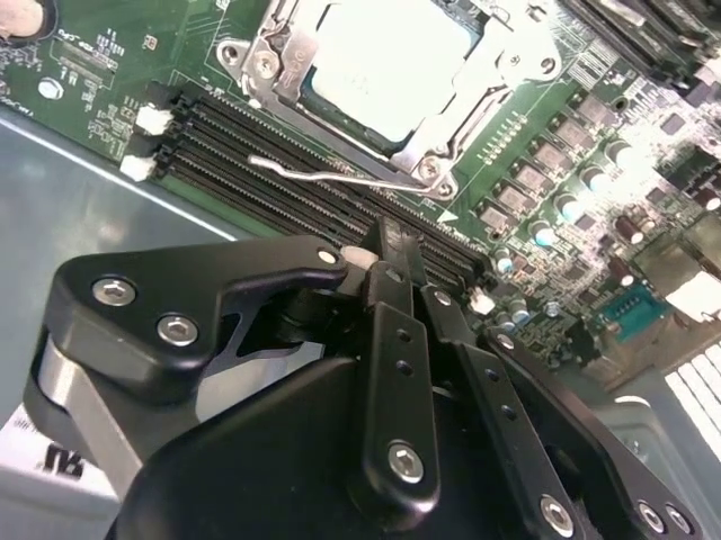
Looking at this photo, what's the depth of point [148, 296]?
about 7.3 centimetres
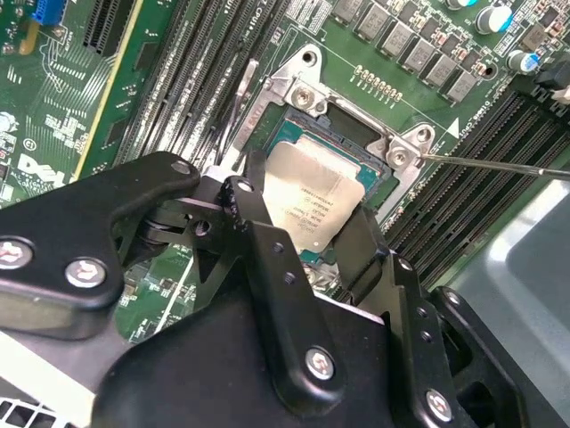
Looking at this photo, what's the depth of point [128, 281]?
about 18.0 centimetres
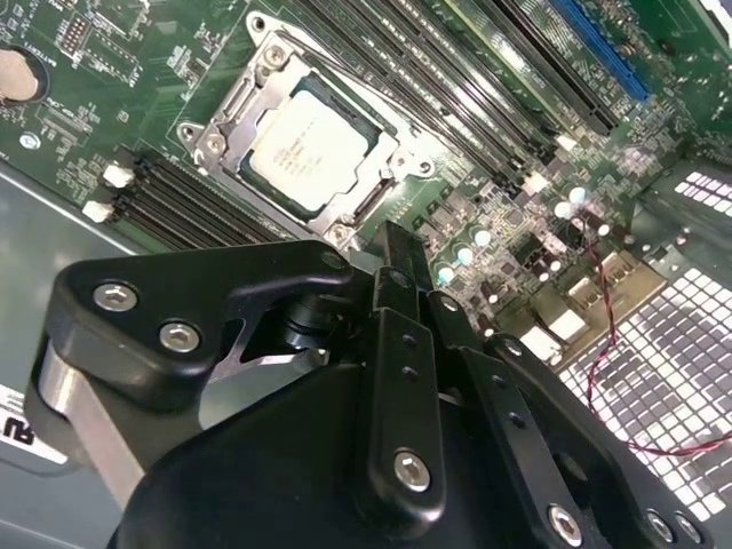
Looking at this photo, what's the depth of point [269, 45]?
about 18.6 centimetres
